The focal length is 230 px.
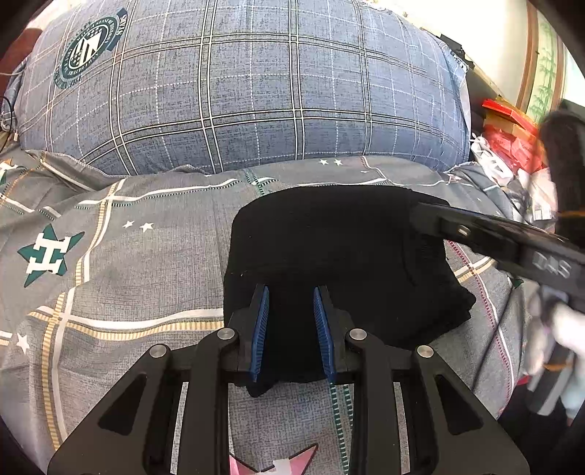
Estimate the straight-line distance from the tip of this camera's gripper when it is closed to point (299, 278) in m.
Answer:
0.014

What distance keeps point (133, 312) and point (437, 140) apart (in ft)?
2.408

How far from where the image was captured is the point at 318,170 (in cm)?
37.0

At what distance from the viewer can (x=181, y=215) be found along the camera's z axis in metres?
0.246

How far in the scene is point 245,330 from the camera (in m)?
0.083

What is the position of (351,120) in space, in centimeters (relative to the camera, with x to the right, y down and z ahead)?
(12.4, -24.1, 39.6)

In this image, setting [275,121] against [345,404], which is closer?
[345,404]

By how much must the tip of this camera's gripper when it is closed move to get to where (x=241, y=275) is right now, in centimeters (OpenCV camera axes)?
(-2.9, -1.3, 0.4)

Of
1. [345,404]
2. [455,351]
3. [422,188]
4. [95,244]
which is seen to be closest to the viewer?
[345,404]

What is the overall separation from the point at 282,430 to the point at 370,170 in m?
0.418

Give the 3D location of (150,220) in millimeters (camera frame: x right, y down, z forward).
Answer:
(-166, -23, 233)

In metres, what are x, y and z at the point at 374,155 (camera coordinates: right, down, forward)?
(0.193, -0.191, 0.458)

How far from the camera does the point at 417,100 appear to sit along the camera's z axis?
0.421 meters

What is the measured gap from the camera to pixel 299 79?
1.085 ft

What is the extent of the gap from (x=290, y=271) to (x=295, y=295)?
0.59 inches

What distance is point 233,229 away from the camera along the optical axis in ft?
0.526

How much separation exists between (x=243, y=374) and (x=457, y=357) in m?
0.202

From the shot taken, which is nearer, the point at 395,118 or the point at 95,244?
the point at 95,244

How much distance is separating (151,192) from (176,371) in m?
0.288

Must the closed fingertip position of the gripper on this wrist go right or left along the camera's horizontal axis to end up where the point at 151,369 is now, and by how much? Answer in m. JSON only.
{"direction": "left", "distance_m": 0.045}

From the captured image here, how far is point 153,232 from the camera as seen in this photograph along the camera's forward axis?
21.8 cm

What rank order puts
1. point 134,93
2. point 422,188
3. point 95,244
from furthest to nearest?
point 422,188 > point 134,93 > point 95,244

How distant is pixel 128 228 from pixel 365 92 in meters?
0.484

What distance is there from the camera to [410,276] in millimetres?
150

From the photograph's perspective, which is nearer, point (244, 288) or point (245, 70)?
point (244, 288)

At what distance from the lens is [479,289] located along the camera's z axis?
0.653 feet

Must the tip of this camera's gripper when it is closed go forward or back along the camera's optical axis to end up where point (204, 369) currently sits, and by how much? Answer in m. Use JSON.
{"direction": "back", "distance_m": 0.071}
